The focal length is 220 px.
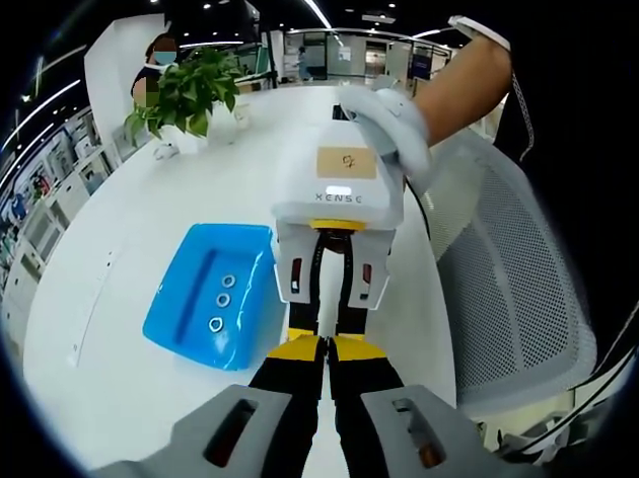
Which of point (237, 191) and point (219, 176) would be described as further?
point (219, 176)

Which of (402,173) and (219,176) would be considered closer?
(402,173)

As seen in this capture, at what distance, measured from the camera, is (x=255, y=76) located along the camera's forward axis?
4.131ft

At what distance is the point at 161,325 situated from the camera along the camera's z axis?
7.16 inches

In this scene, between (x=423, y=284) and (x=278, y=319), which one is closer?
(x=278, y=319)

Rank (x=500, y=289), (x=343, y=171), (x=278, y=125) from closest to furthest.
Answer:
(x=343, y=171)
(x=500, y=289)
(x=278, y=125)

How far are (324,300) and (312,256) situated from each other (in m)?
0.104

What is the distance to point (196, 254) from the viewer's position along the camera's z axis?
0.856 ft

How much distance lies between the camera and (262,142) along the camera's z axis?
0.560 meters

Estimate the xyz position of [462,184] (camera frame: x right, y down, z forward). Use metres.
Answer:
(0.244, -0.094, 0.301)

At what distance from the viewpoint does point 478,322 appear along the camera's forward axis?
0.196 m

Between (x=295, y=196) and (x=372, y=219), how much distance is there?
35 millimetres

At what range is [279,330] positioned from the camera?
0.712 feet

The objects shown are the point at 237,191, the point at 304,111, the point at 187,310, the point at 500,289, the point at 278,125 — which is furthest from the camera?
the point at 304,111

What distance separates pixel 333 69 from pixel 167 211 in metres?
6.585

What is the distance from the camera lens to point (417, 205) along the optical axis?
0.355 m

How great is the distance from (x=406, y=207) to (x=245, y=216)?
10.84 inches

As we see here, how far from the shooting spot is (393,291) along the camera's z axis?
24.6 cm

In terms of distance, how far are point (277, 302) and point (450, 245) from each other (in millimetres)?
284

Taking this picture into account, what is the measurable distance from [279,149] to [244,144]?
134 mm

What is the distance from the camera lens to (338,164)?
87mm

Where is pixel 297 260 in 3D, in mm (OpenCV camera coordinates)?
(-16, 16, 157)

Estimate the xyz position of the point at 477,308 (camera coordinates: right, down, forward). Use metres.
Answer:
(0.200, 0.089, 0.208)
